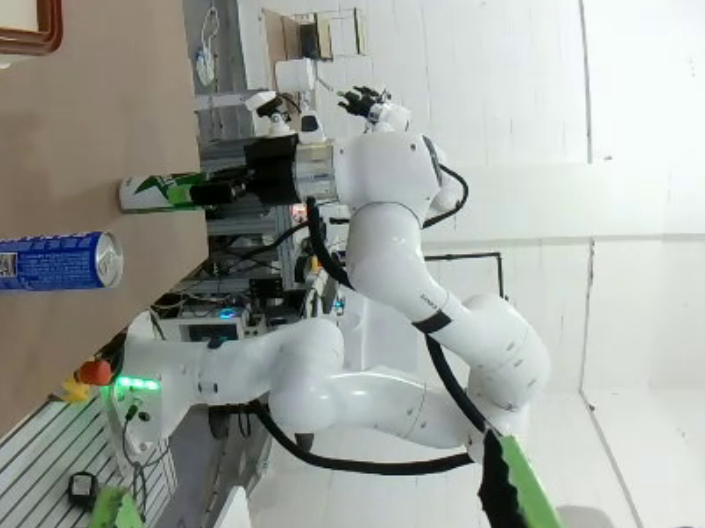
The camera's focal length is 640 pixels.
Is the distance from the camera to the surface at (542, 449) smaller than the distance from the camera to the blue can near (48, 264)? no
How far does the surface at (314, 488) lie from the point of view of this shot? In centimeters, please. Maybe 410.6cm.
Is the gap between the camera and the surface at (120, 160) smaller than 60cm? no
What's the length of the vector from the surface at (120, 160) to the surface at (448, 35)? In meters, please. The distance is about 3.702m.
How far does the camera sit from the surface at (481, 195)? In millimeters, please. I'd say 4410mm.
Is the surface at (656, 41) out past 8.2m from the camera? no
